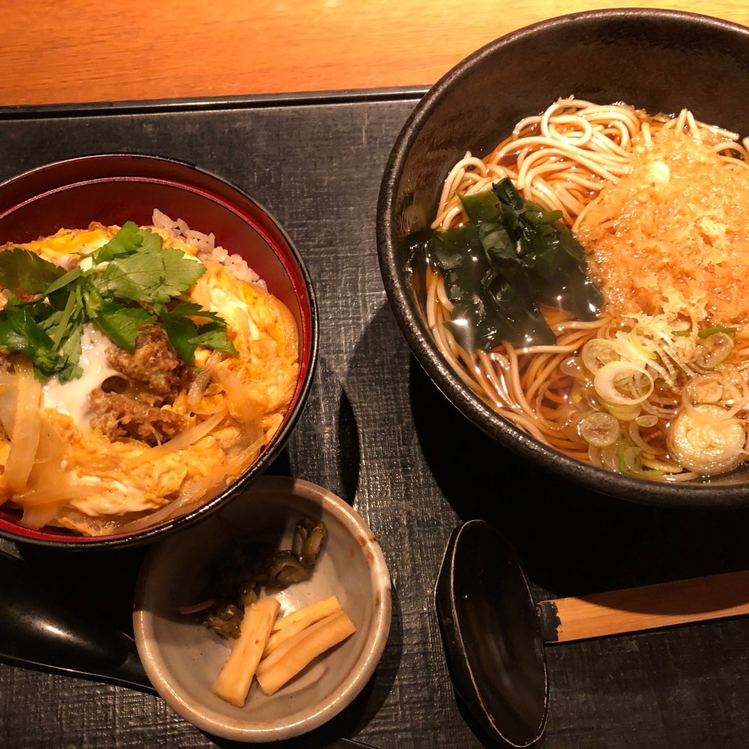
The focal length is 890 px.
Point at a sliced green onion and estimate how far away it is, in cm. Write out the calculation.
Pixel: (623, 383)
Edges: (593, 381), (654, 385)
Size in the image = √((654 − 593)² + (385 − 381)²) = 61 px
Actual size ≈ 2.2 cm
Depth = focal length × actual size ÷ size in the image = 890 × 2.2 ÷ 61 = 32.1 cm
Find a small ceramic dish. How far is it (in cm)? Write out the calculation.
Pixel: (205, 652)
Edges: (158, 690), (371, 532)
Size in the image = √((371 − 158)² + (690 − 532)²) = 265 px
Actual size ≈ 9.3 cm
Depth = focal length × actual size ÷ size in the image = 890 × 9.3 ÷ 265 = 31.2 cm
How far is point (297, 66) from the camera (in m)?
0.414
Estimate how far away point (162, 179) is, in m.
0.323
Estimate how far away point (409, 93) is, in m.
0.407
